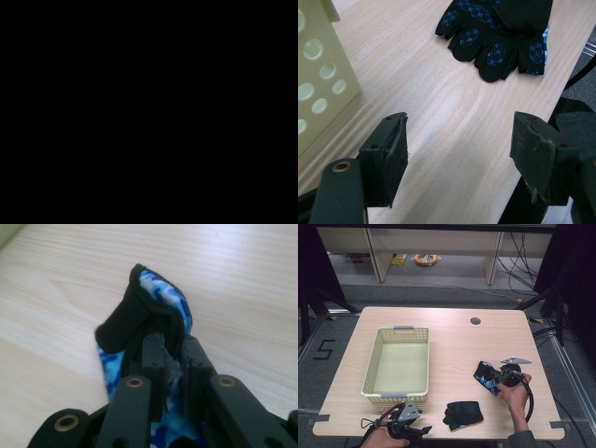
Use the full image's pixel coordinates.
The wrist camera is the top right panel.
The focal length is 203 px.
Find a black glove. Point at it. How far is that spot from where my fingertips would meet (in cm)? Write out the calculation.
Where the fingertips would meet: pixel (461, 125), depth ≈ 11.4 cm
Black glove: pixel (495, 36), depth ≈ 15.9 cm
Forward = object depth - fingertip depth = 15.9 - 11.4 = 4.5 cm
Right of the fingertips ≈ 3.1 cm
Down from the fingertips ≈ -6.8 cm
Straight-line distance = √(forward² + right² + down²) = √(4.5² + 3.1² + (-6.8)²) = 8.7 cm
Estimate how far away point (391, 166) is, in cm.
7.2
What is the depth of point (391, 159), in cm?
7.2
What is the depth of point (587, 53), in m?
1.086
